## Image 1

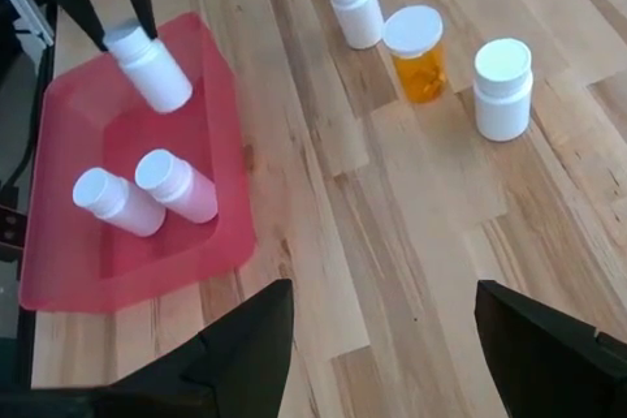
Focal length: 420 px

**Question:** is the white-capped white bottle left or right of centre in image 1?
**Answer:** left

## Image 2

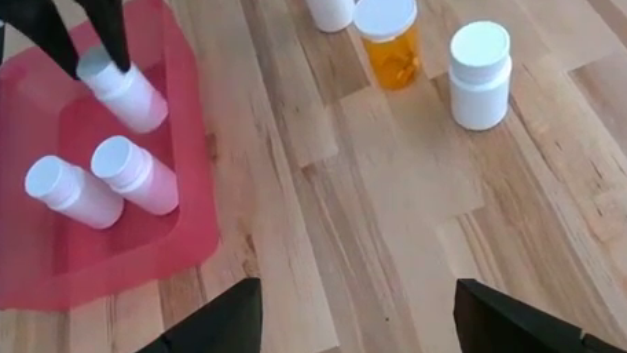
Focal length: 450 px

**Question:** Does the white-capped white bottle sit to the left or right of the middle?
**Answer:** left

